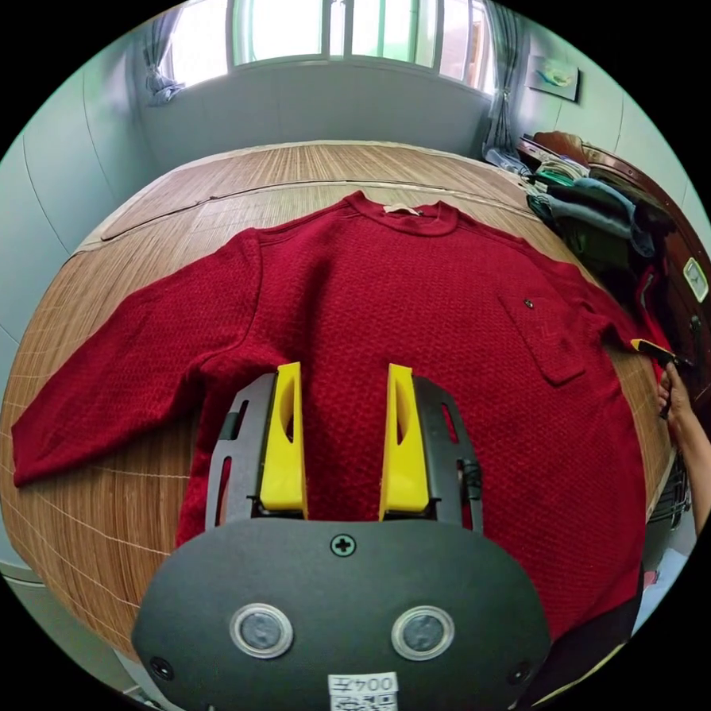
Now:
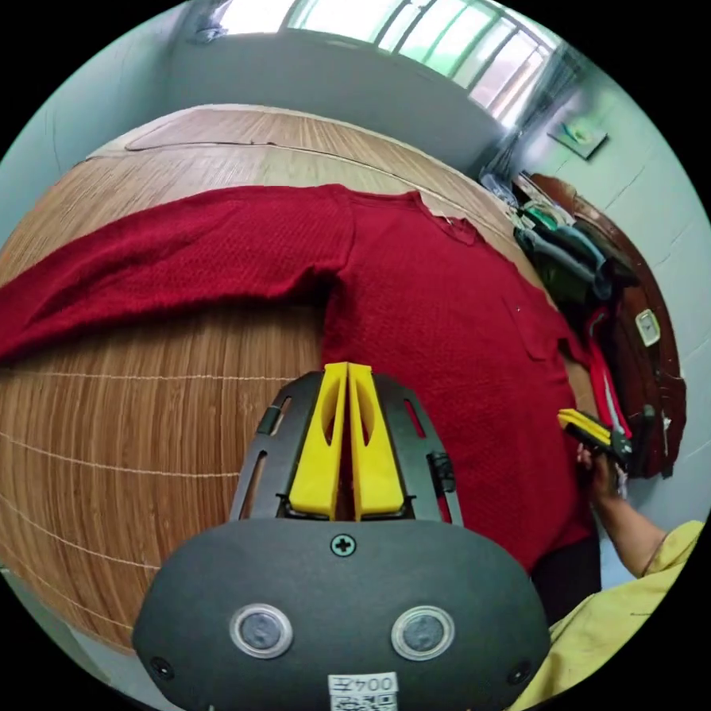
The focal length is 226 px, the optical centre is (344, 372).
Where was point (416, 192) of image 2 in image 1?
[358, 194]
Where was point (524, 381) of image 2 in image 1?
[533, 432]
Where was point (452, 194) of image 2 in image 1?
[440, 180]
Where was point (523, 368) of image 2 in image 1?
[532, 408]
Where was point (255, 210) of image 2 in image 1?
[159, 296]
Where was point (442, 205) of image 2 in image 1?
[415, 195]
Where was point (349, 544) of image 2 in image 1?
on the gripper
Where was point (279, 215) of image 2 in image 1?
[176, 294]
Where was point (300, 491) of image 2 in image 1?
moved
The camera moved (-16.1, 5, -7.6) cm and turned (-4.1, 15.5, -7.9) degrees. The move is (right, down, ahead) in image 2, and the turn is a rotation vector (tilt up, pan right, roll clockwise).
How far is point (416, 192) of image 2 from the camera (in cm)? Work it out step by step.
Match in image 1: (358, 194)
Lens distortion: too large to triangulate
Depth by eye ≈ 35.7 cm
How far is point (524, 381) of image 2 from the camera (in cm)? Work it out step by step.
Match in image 1: (533, 432)
Lens distortion: too large to triangulate
Depth by eye ≈ 28.5 cm
